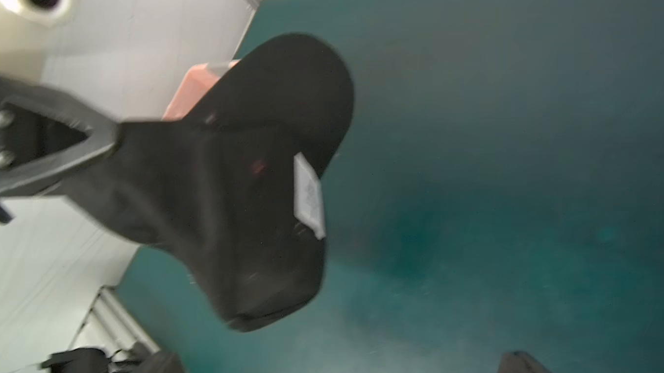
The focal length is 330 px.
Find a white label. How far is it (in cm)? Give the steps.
Location: (308, 194)
Edge pixels: (304, 156), (310, 228)
Size in pixels = √((310 − 304)² + (228 − 156)²) = 72 px
Actual size ≈ 5.2 cm
Distance = focal length × actual size ÷ size in pixels = 330 × 5.2 ÷ 72 = 23.8 cm
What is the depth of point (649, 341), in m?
0.26
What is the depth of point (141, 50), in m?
0.68
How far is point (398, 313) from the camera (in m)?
0.36
